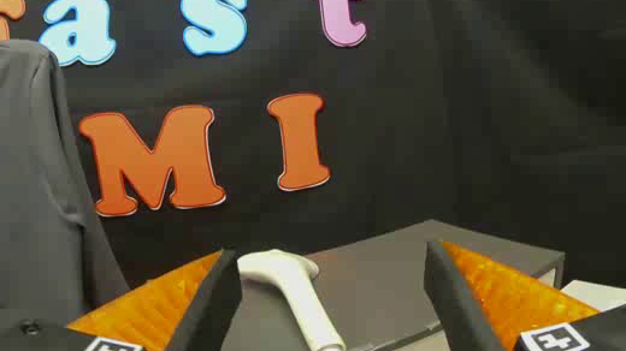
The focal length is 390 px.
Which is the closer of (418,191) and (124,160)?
(124,160)

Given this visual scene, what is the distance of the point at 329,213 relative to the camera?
1.28 meters

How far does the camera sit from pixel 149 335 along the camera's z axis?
0.09 metres

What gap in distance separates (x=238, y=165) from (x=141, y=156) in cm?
28.6

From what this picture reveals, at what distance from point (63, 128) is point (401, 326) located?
0.45 metres

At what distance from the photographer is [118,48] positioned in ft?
3.03

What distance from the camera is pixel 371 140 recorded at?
1296 mm

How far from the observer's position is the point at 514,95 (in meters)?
1.10

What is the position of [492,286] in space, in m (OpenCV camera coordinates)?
(0.057, 0.046, 0.114)

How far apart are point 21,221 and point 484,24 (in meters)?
1.35

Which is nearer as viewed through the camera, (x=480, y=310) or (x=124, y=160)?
(x=480, y=310)

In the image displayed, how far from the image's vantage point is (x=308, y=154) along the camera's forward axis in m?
1.22

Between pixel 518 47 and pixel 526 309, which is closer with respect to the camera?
pixel 526 309

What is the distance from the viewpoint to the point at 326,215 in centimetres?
127.6

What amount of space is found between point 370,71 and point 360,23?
19.4 cm

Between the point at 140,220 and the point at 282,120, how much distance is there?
550mm

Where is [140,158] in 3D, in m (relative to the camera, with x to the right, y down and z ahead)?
(-0.476, -0.033, 1.002)

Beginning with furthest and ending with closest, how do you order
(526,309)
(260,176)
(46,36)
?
(260,176), (46,36), (526,309)

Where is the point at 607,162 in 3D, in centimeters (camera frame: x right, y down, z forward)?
(83.2, 2.0, 87.9)

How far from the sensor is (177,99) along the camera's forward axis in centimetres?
102.1

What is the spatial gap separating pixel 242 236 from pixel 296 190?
237mm

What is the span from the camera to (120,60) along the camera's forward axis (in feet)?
3.06

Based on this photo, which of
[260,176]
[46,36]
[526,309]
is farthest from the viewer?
[260,176]
